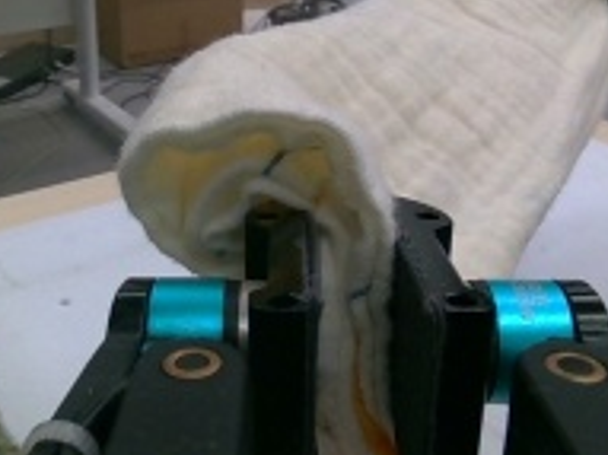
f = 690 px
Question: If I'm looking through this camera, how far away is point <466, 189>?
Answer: approximately 17.7 centimetres

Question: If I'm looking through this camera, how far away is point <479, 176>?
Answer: approximately 18.1 centimetres

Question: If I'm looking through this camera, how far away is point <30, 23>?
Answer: approximately 187.6 centimetres

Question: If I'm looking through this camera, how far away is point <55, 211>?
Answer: approximately 47.9 centimetres

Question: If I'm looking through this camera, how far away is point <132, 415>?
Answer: approximately 6.1 centimetres

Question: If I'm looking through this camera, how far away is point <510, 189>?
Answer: approximately 18.0 centimetres

